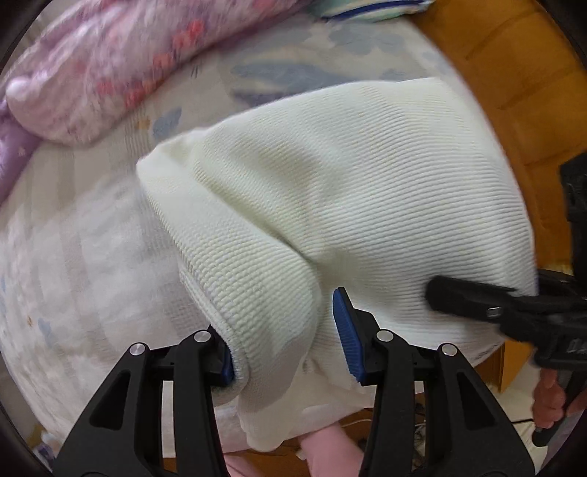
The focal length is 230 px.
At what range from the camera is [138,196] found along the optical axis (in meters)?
0.288

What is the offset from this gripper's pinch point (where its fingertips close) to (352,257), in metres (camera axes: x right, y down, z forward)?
(0.038, -0.020, 0.006)

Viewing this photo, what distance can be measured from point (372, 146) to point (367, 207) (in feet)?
0.137

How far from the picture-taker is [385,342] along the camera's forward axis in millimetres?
74

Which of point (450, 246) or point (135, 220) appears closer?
point (450, 246)

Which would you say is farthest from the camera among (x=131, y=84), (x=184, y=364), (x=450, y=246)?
(x=131, y=84)

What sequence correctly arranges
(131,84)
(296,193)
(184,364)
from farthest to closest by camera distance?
(131,84) > (296,193) > (184,364)

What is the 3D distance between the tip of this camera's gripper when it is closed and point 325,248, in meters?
0.035

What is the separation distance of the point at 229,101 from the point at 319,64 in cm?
18.8

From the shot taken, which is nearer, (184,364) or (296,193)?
(184,364)

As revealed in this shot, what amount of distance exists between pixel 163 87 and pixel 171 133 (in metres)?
0.124

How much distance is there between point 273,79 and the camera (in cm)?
33.0

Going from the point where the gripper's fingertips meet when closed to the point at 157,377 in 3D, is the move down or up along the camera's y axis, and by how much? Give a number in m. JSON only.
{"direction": "down", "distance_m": 0.022}

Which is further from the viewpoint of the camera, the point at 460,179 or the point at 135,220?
the point at 135,220

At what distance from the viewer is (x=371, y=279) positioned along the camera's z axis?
13.9cm

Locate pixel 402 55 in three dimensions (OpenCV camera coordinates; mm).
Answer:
(262, -423, 358)

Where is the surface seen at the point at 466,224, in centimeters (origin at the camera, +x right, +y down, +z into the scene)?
(10.2, -0.6, 10.2)

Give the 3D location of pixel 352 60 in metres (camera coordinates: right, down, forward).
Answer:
(0.124, -0.355, 0.346)

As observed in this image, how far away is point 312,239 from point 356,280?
0.135 feet

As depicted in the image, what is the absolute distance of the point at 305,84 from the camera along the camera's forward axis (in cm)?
33.3

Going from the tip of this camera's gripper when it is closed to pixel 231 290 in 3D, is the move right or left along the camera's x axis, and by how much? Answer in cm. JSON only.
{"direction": "left", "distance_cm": 2.5}

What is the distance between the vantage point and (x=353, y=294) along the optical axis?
5.86 inches

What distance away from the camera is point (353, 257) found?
0.136 meters

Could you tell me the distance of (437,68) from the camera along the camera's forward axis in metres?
0.366

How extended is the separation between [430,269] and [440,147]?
8.0 cm

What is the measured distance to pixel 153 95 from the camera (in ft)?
1.023

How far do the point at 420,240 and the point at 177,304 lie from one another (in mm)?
306
